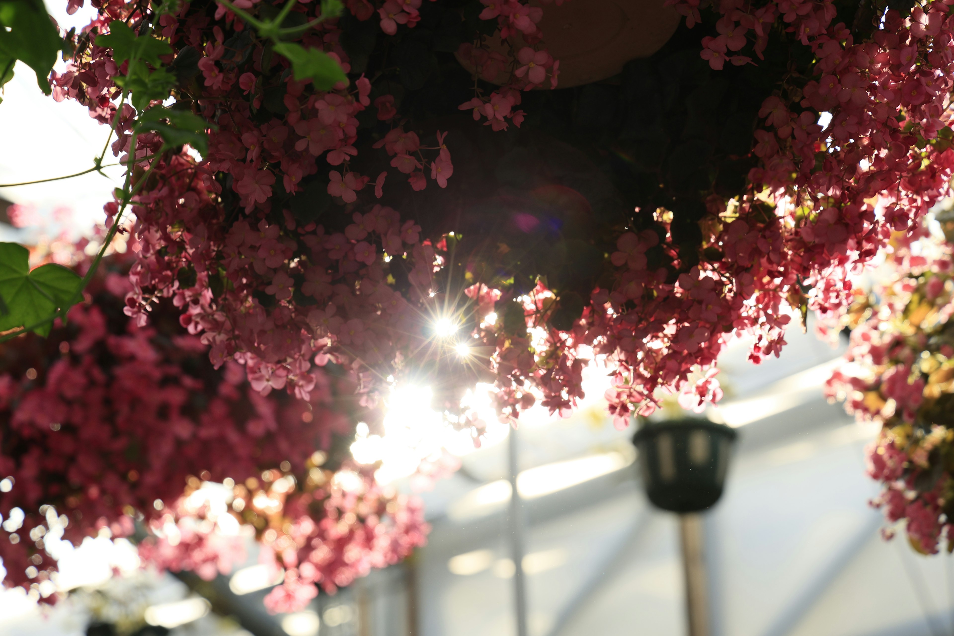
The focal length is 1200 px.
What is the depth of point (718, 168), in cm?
146.9
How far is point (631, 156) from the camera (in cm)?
143.7
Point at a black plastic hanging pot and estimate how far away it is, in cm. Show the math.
Location: (684, 462)
Opposite edges: (649, 497), (723, 424)
Apparent size = sqrt((723 - 649)^2 + (497 - 424)^2) = 104 px
Real size ≈ 25.6 cm
Distance from the camera = focal length * real size / apparent size = 1200 * 25.6 / 104 = 295.4 cm
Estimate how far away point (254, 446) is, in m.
2.60
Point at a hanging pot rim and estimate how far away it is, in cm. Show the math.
Location: (683, 426)
Opposite edges: (636, 431), (737, 431)
Apparent size = 737 - 636 = 101 px
Real size ≈ 25.4 cm
Distance from the camera = focal length * real size / apparent size = 1200 * 25.4 / 101 = 301.8 cm
